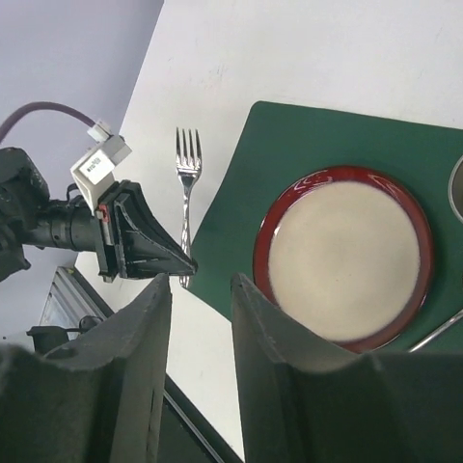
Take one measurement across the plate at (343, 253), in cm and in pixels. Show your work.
True size ≈ 19.5 cm
Edge pixels: (275, 200), (422, 304)
Apparent size = √((422 - 275)² + (304 - 200)²) = 180 px
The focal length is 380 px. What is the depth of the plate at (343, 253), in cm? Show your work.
Distance = focal length × true size / apparent size = 380 × 19.5 / 180 = 41.2 cm
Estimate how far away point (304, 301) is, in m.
0.422
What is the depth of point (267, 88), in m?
0.529
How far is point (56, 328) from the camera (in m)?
0.654
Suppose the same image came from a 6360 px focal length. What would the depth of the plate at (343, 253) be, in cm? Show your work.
Distance = focal length × true size / apparent size = 6360 × 19.5 / 180 = 689.0 cm
